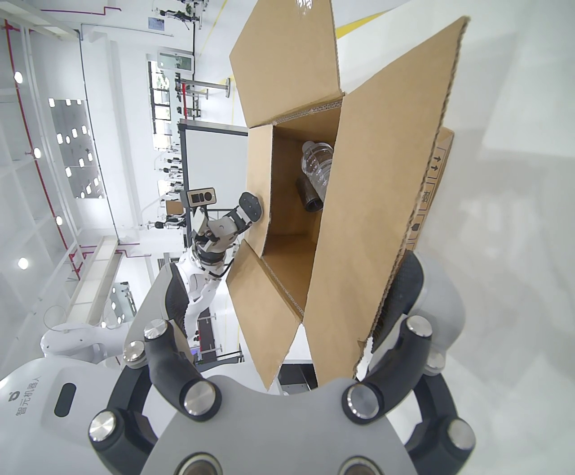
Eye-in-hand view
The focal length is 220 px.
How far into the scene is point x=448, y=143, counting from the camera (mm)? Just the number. 264
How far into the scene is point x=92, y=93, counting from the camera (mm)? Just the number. 4418
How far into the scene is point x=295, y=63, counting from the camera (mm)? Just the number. 213
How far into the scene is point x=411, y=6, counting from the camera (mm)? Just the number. 275
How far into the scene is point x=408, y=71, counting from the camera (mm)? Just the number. 119
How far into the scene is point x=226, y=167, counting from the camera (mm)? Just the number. 971
